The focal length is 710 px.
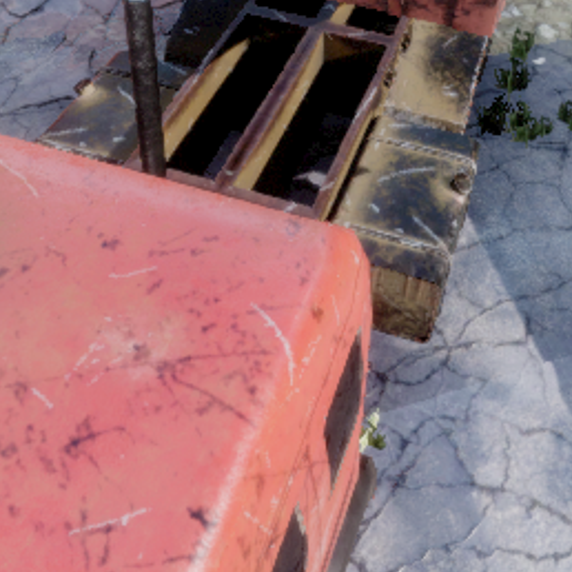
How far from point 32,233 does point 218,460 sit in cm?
84

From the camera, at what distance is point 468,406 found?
18.8 feet

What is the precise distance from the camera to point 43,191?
7.12 feet

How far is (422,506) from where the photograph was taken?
17.7 ft

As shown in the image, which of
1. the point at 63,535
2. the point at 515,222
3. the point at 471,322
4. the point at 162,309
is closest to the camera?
the point at 63,535

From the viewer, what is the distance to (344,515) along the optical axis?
3441mm

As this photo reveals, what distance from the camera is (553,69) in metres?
7.80

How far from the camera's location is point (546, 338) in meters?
5.99

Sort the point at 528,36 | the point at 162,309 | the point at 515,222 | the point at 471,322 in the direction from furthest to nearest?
1. the point at 528,36
2. the point at 515,222
3. the point at 471,322
4. the point at 162,309

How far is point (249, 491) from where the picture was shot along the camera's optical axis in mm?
1723

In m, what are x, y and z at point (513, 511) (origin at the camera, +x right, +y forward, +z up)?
(1.65, 5.32, -1.55)

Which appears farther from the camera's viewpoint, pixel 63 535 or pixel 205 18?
pixel 205 18

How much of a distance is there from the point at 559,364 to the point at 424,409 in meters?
1.20

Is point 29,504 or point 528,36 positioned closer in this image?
point 29,504

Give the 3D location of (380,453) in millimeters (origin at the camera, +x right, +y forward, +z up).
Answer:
(740, 5601, -1183)

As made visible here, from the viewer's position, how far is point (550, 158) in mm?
7055

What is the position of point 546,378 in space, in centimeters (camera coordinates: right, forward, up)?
(214, 581, -72)

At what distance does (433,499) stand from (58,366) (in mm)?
4122

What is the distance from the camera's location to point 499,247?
6503 mm

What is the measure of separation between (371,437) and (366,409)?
12.2 inches

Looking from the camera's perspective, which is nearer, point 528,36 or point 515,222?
point 515,222

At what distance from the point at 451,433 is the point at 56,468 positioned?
171 inches

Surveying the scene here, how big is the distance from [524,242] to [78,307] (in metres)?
5.37
